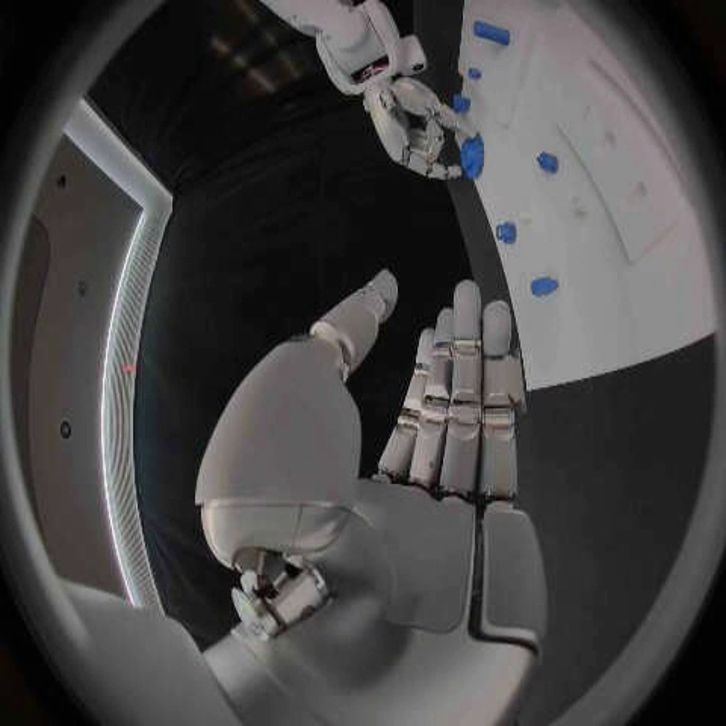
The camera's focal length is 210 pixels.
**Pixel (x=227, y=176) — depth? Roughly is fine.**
About 93 centimeters.

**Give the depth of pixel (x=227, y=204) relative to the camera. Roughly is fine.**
About 89 centimeters.

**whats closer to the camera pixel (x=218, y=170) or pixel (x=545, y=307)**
Pixel (x=545, y=307).

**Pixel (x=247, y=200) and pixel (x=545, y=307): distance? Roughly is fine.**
About 128 centimeters.

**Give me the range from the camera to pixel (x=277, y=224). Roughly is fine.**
About 81 centimeters.

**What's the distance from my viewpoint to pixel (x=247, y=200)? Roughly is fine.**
About 87 centimeters.

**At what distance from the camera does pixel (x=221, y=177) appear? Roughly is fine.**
About 94 centimeters.

